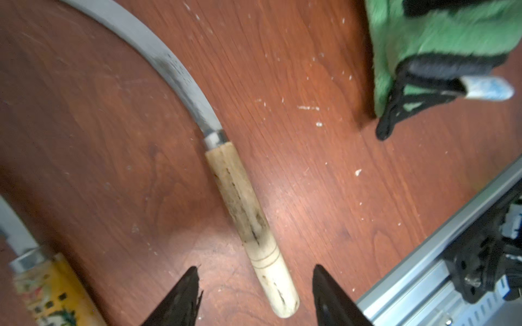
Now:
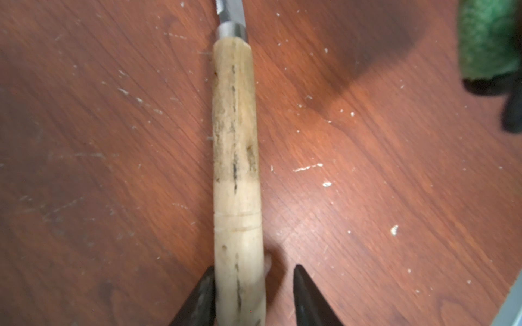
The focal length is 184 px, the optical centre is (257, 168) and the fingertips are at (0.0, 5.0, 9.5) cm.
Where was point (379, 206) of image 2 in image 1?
[351, 151]
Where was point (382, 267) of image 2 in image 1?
[342, 195]
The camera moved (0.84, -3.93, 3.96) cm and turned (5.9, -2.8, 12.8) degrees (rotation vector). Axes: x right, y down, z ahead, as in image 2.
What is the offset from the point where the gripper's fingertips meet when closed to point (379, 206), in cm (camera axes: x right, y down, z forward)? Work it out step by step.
Match in image 1: (351, 151)
Lens distortion: small
Corrected for the turn = (351, 151) rotated by (-5.9, 2.8, -12.8) degrees = (357, 148)
Disparity in y = 148 − 206 = -58 px
Pixels from centre = 148 − 168 = -20 px
Depth = (focal length × move down − pixels from centre × move ahead) ÷ disparity = (184 × (-3.93) − (-20) × 3.96) ÷ (-58) = (-723.12 − (-79.2)) ÷ (-58) = -643.92 ÷ (-58) = 11.1 cm
Right of the camera = (x − centre x) × depth ÷ focal length = (379 − 257) × 11.1 ÷ 184 = 7.4 cm
Down from the camera = (y − centre y) × depth ÷ focal length = (206 − 168) × 11.1 ÷ 184 = 2.3 cm
From the fingertips = (right, down, depth) − fingertips = (7.4, 2.3, 11.1) − (0.0, 5.0, 9.5) = (7.4, -2.7, 1.6) cm
Would closing now pinch that exact spot? no
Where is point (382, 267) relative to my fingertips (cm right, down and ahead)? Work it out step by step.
Match in image 1: (342, 195)
Lens distortion: small
Corrected for the turn = (342, 195) rotated by (-5.9, 2.8, -12.8) degrees = (361, 194)
Disparity in y = 194 − 267 = -73 px
Pixels from centre = 194 − 168 = 26 px
Depth = (focal length × move down − pixels from centre × move ahead) ÷ disparity = (184 × (-3.93) − 26 × 3.96) ÷ (-73) = (-723.12 − 102.96) ÷ (-73) = -826.08 ÷ (-73) = 11.3 cm
Right of the camera ≈ 7.8 cm
Down from the camera ≈ 5.7 cm
From the fingertips = (right, down, depth) − fingertips = (7.8, 5.7, 11.3) − (0.0, 5.0, 9.5) = (7.8, 0.7, 1.8) cm
Would closing now pinch that exact spot? no
